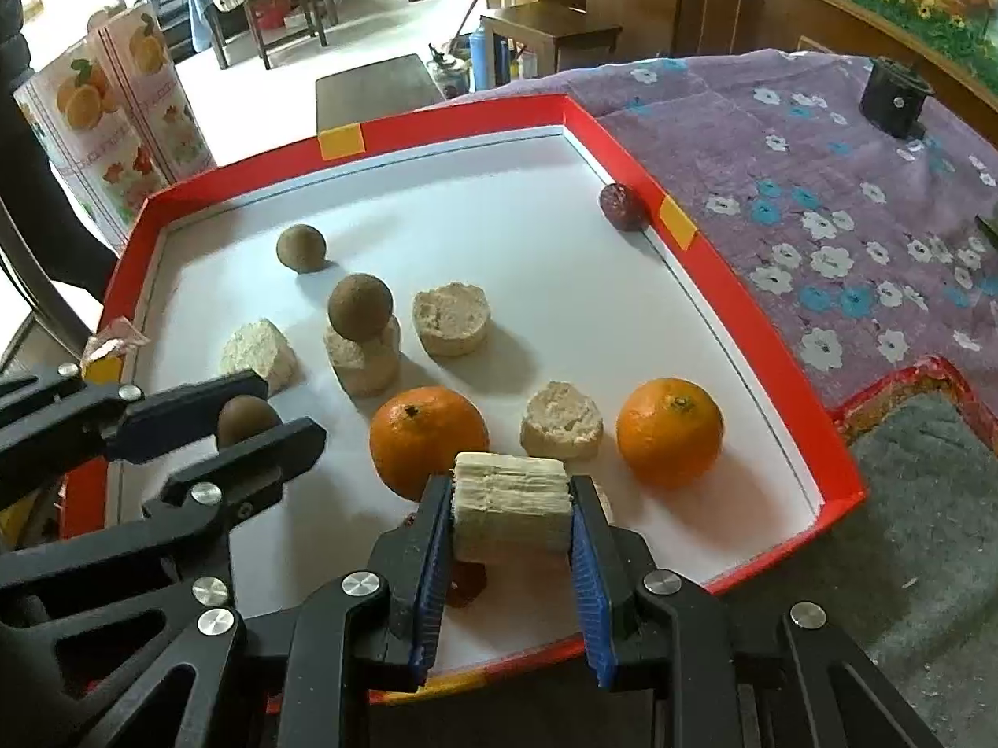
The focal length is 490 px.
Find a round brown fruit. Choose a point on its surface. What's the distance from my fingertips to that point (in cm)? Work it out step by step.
Where the fingertips would meet: pixel (505, 502), depth ≈ 12.9 cm
Round brown fruit: pixel (362, 304), depth ≈ 14.6 cm
Ahead = object depth − fingertip depth = 14.6 − 12.9 = 1.7 cm
Right of the fingertips ≈ -4.4 cm
Down from the fingertips ≈ -5.7 cm
Total distance = √(ahead² + right² + down²) = √(1.7² + (-4.4)² + (-5.7)²) = 7.4 cm
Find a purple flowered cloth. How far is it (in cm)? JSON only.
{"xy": [848, 226], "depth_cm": 23.1}
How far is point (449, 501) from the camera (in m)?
0.11
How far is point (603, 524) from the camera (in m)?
0.10
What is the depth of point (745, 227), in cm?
23.0
